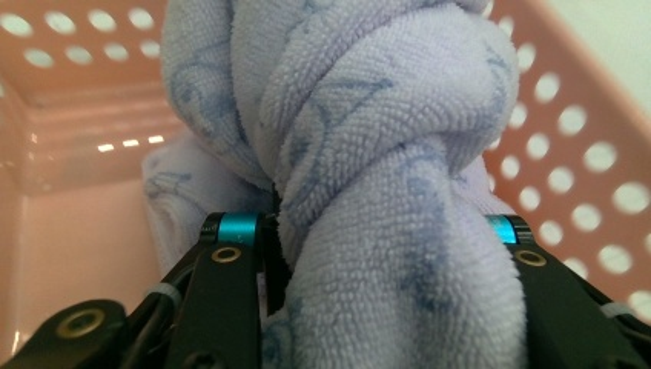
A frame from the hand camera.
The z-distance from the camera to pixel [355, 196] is 65 millimetres.
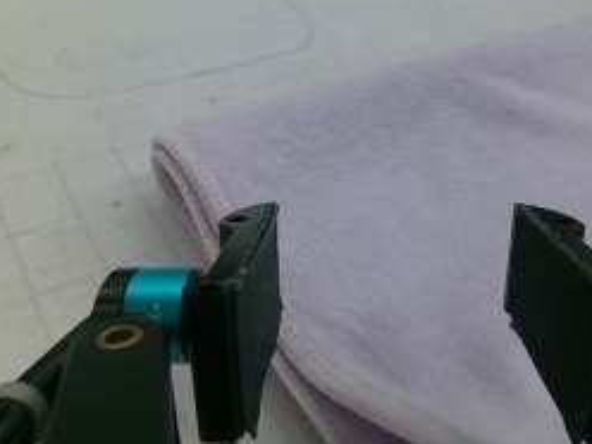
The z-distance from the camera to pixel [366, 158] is 197 millimetres.
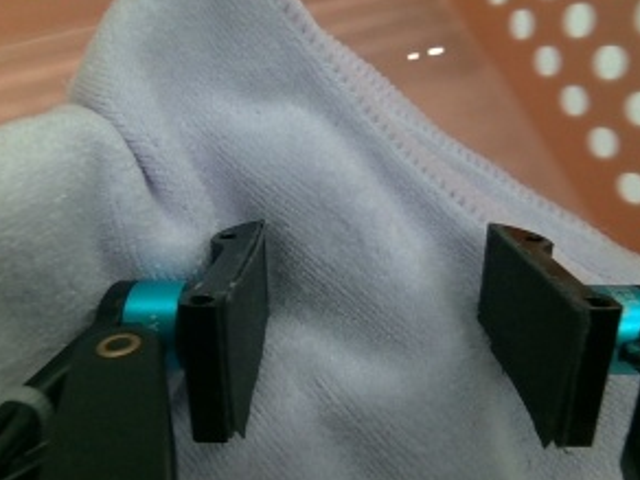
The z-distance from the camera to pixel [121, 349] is 68 millimetres.
